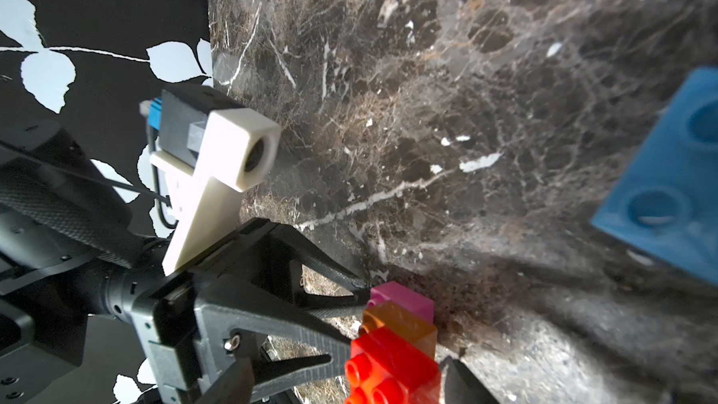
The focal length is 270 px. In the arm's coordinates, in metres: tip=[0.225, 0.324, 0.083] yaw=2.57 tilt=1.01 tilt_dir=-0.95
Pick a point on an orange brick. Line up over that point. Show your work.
Orange brick: pixel (387, 314)
Spot straight below the gripper: (396, 344)
Gap right in the picture ~ -0.017 m
Gap up in the picture ~ 0.002 m
Picture right, in the arm's axes = (cos(yaw), sin(yaw)) = (cos(2.57), sin(2.57)) = (-0.841, 0.541)
Picture up, in the arm's axes = (-sin(yaw), cos(yaw)) = (-0.541, -0.841)
Move = gap right * picture right + gap up * picture up = -0.017 * (-0.841, 0.541) + 0.002 * (-0.541, -0.841) = (0.013, -0.011) m
New position = tip + move = (0.225, 0.324) + (0.013, -0.011) = (0.238, 0.313) m
Distance to move = sqrt(0.013**2 + (-0.011)**2) = 0.017 m
Already lined up (within 0.02 m)? 0.017 < 0.02, so yes
